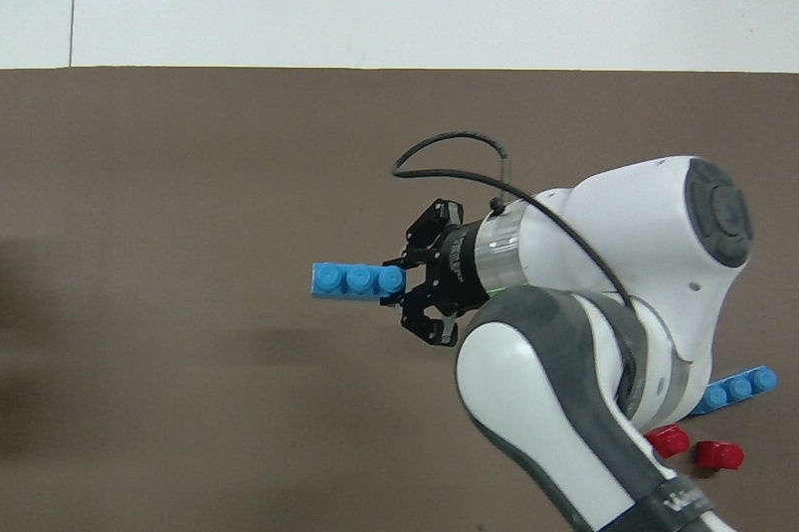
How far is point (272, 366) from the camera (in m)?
0.856
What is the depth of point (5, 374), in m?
0.850
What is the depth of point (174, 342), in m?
0.863
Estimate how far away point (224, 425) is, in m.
0.846
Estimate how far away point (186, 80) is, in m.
0.891
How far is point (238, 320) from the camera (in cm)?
87.1
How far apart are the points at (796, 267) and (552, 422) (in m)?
0.691
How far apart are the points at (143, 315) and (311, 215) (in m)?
0.251
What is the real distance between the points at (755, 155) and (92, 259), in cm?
87.0
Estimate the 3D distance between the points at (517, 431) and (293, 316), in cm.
50.9
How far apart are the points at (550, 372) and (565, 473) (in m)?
0.058
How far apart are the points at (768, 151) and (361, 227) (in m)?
0.538
